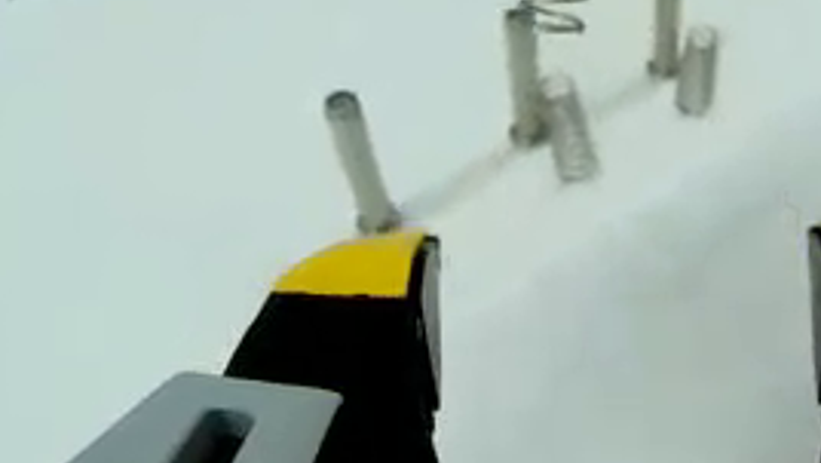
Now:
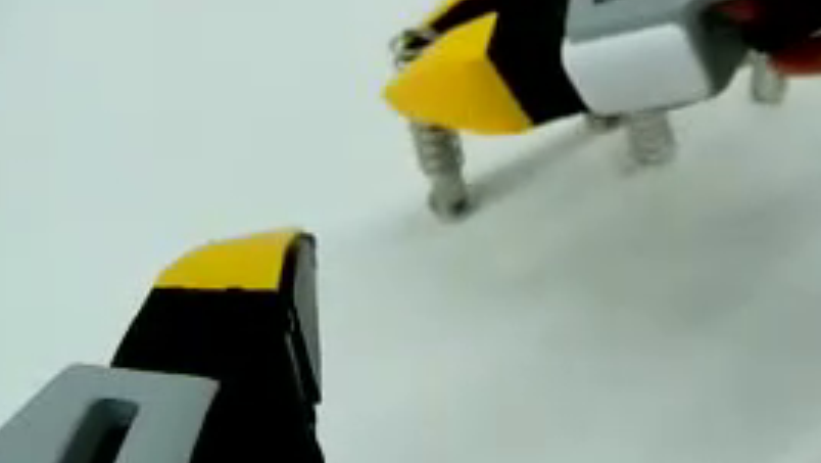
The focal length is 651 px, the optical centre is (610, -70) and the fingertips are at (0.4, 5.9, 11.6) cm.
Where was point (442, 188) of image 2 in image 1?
[370, 212]
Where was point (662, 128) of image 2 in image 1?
[585, 147]
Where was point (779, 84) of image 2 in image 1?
[706, 95]
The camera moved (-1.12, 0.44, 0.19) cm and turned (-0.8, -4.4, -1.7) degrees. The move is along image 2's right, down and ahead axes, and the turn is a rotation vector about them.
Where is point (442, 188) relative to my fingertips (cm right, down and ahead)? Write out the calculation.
Same point in image 1: (370, 212)
Lens distortion: too large to triangulate
Estimated depth ~ 20.1 cm
Right of the camera ~ -5.6 cm
Down from the camera ~ 8.7 cm
Offset = (right, down, depth) - fingertips = (-5.6, 8.7, 20.1) - (0.4, 5.9, 11.6) = (-6.0, 2.8, 8.5) cm
Between the fingers? no
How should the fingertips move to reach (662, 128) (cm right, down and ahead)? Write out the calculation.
Same point in image 1: (585, 147)
Lens distortion: too large to triangulate
Estimated depth ~ 23.6 cm
Right of the camera ~ 2.0 cm
Down from the camera ~ 7.4 cm
Offset = (right, down, depth) - fingertips = (2.0, 7.4, 23.6) - (0.4, 5.9, 11.6) = (1.6, 1.5, 12.0) cm
Between the fingers? no
